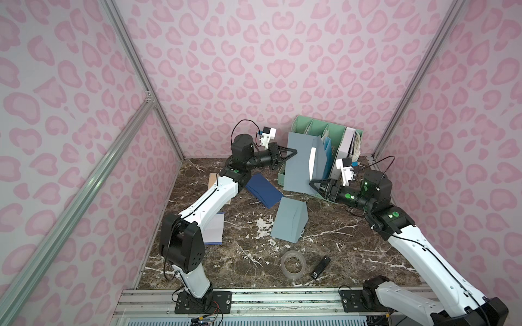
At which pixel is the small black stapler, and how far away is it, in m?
(320, 268), 0.796 m
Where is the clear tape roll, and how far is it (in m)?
(295, 253), 0.827 m
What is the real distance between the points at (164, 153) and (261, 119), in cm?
55.8
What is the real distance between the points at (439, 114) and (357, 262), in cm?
69.1
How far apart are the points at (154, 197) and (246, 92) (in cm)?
68.7
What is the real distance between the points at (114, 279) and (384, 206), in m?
0.95
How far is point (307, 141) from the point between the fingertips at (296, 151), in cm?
6.2
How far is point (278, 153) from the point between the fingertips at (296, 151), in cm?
7.2
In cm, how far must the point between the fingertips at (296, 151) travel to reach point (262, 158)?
13.1
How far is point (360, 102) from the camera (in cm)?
101.2
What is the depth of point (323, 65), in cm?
88.6
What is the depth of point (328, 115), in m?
1.07
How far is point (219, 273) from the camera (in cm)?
81.9
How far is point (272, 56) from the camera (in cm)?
85.8
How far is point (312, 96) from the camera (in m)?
0.99
